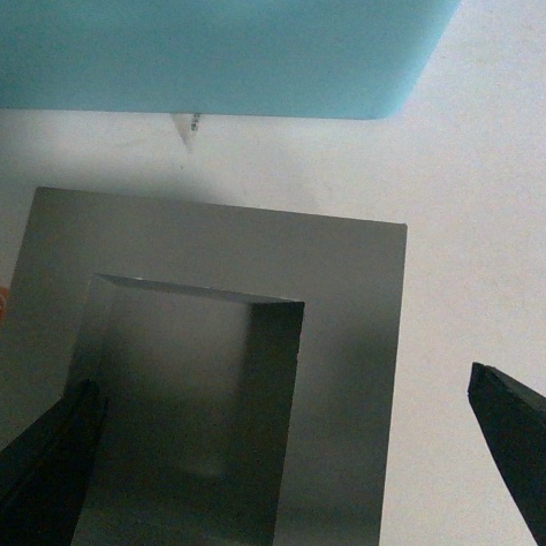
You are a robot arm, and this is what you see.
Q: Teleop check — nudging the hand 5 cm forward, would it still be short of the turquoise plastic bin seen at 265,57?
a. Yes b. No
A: a
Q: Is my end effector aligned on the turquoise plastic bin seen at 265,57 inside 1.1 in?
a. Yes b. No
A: b
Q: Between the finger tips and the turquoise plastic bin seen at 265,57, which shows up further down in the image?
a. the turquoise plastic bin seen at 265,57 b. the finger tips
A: b
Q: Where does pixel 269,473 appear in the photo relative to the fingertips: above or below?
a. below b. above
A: a
